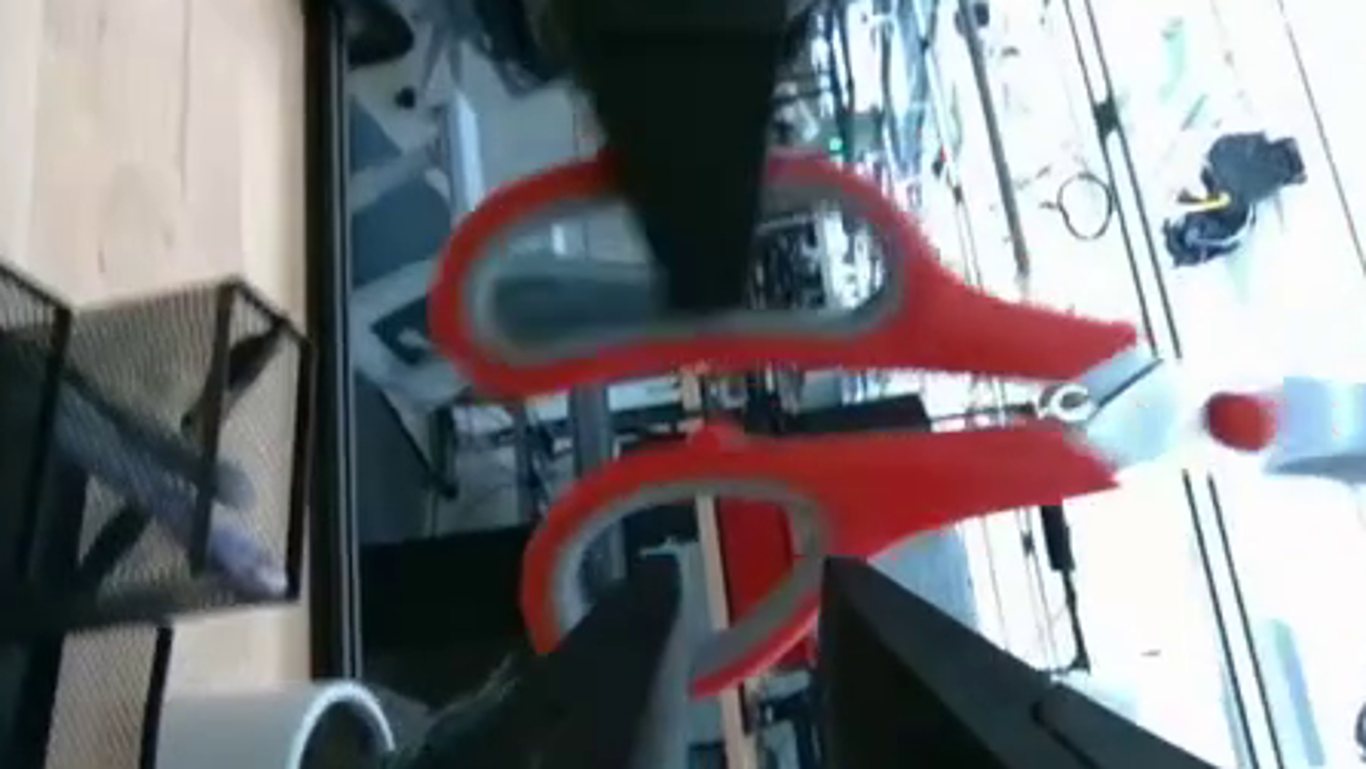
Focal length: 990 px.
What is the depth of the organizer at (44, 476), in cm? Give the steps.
True size ≈ 11.6 cm
Edges: (27, 641), (43, 292)
Size in pixels = √((43 − 27)² + (641 − 292)²) = 349 px
Distance from the camera = focal length × true size ÷ size in pixels = 990 × 11.6 ÷ 349 = 32.9 cm
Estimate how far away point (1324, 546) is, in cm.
311.3
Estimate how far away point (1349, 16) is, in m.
3.164
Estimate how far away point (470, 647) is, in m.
2.210
